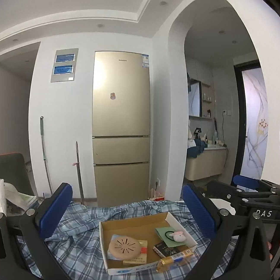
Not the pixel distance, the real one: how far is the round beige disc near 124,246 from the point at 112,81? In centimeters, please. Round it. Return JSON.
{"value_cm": 115}
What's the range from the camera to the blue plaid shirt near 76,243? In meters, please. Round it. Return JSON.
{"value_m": 0.25}
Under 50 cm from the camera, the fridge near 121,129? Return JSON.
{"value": false}
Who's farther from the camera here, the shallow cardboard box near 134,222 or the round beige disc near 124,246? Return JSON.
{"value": "shallow cardboard box"}
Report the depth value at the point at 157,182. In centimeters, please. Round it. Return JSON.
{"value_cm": 165}
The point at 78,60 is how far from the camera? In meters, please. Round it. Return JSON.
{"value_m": 1.37}
